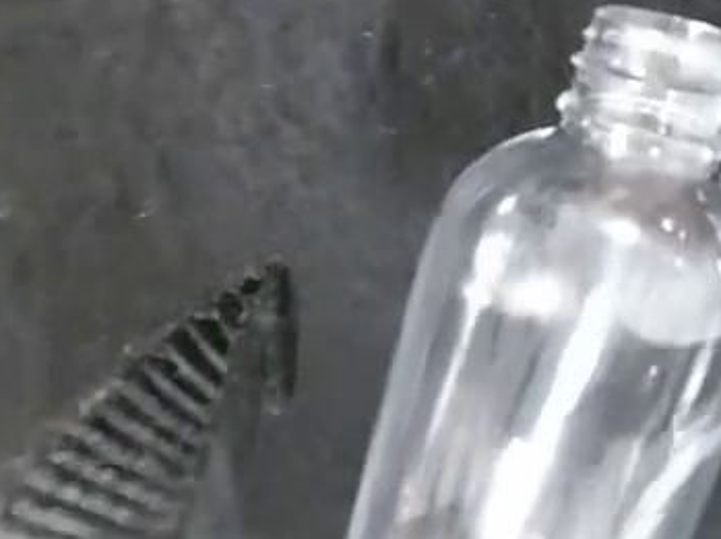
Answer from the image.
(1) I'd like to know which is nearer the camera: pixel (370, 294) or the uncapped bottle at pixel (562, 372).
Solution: uncapped bottle at pixel (562, 372)
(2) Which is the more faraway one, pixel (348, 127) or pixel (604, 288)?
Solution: pixel (348, 127)
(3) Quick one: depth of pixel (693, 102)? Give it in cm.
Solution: 10.7
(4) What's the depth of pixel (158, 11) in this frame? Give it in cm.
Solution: 13.5
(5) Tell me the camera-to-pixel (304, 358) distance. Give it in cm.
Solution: 15.4
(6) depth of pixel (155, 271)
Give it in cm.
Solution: 15.4
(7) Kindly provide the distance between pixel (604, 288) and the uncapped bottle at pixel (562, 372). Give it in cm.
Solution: 1.1
